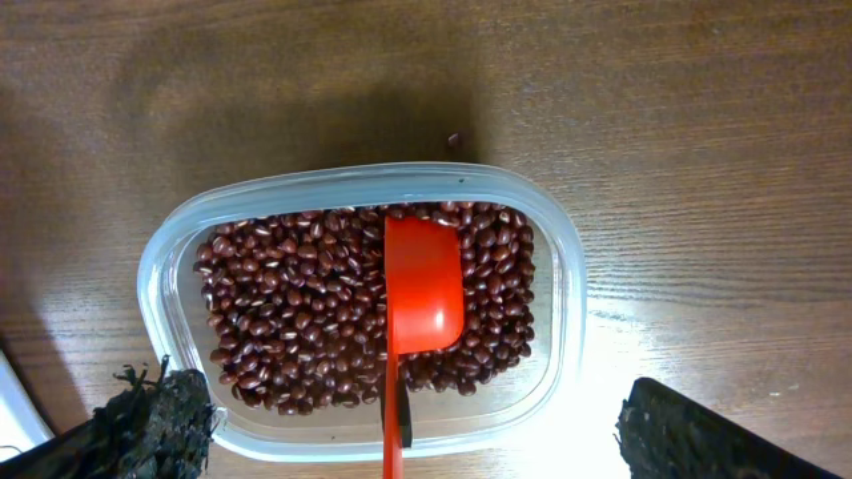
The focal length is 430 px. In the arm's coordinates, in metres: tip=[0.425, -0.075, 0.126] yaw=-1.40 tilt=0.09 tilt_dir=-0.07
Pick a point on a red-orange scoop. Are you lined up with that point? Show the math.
Red-orange scoop: pixel (421, 244)
Going straight down, the gripper lands at: (419, 271)
Error right in the image: about 0.001 m
Error up in the image: about 0.009 m
Image right, in the arm's axes = (cos(yaw), sin(yaw)) = (cos(-1.40), sin(-1.40)) = (0.170, -0.985)
Image up, in the arm's axes = (-sin(yaw), cos(yaw)) = (0.985, 0.170)
Move = error right * image right + error up * image up = 0.001 * (0.170, -0.985) + 0.009 * (0.985, 0.170) = (0.009, 0.001) m
New position = tip + move = (0.425, -0.075) + (0.009, 0.001) = (0.434, -0.074) m
Length of the move = sqrt(0.009^2 + 0.001^2) = 0.009 m
Lined up (within 0.02 m)? 0.009 < 0.02, so yes
